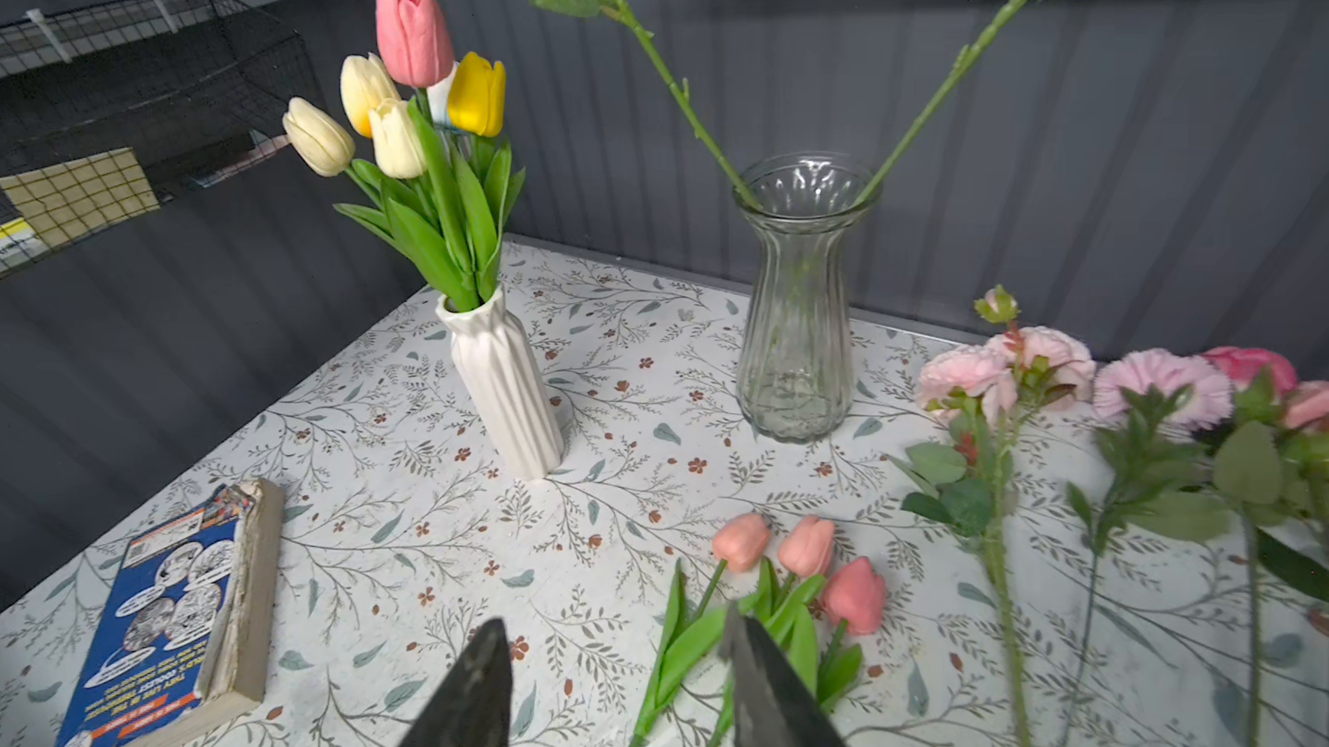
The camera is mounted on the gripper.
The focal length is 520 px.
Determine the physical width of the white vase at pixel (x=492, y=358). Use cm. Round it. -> about 6cm
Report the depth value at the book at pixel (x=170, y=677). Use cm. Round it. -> about 37cm
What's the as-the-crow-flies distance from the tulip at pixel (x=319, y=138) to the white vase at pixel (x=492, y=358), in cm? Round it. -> about 17cm
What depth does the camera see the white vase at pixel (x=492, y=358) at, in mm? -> about 393mm
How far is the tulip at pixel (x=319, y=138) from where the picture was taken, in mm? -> about 324mm
